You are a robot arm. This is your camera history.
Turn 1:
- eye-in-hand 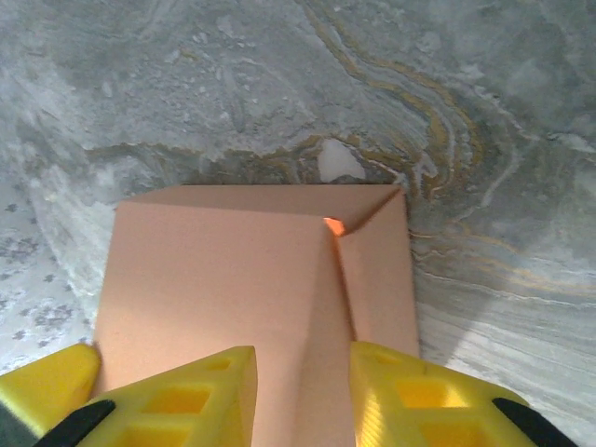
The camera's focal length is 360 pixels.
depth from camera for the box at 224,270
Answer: Approximately 5.4 inches.
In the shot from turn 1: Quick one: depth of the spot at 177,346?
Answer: Approximately 6.0 inches.
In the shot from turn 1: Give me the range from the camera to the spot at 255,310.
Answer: Approximately 5.0 inches.
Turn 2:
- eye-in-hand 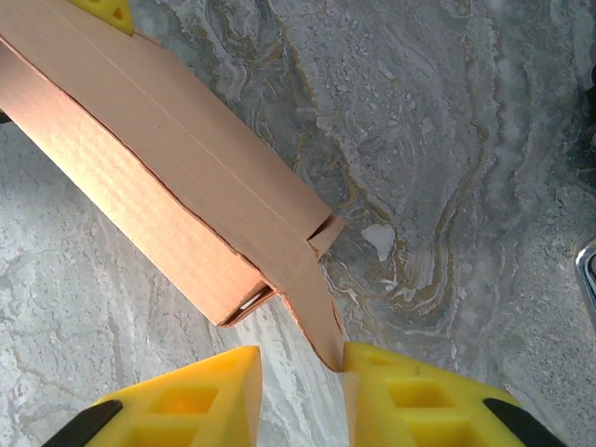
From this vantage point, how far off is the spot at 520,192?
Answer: Approximately 8.6 inches.
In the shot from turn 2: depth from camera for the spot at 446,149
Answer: Approximately 8.7 inches.
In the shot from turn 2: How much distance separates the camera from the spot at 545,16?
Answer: Approximately 9.0 inches.
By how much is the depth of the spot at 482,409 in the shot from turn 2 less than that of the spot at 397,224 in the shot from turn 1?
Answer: 2.7 inches.
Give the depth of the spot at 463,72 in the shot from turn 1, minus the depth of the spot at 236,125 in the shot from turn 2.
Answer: -3.9 inches.
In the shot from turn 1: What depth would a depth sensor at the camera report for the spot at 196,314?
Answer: Approximately 5.7 inches.
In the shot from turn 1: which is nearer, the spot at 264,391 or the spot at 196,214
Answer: The spot at 264,391.
